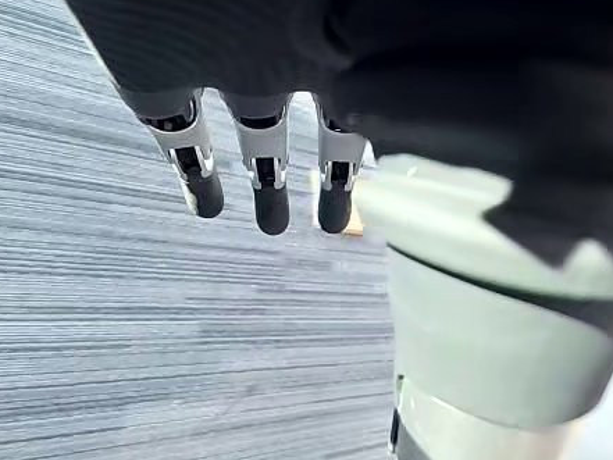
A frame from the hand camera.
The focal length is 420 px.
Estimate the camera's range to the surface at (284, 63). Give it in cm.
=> About 7.7 centimeters from the camera.
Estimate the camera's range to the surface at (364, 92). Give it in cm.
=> About 6.4 centimeters from the camera.
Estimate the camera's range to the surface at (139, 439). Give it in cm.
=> About 52.3 centimeters from the camera.
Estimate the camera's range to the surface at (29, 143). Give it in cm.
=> About 57.3 centimeters from the camera.
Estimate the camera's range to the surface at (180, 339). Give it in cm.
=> About 57.2 centimeters from the camera.
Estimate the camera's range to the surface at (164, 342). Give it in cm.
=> About 56.4 centimeters from the camera.
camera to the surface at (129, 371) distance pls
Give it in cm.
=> Estimated at 53.9 centimeters.
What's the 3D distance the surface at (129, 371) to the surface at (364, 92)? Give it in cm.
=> approx 56.4 centimeters
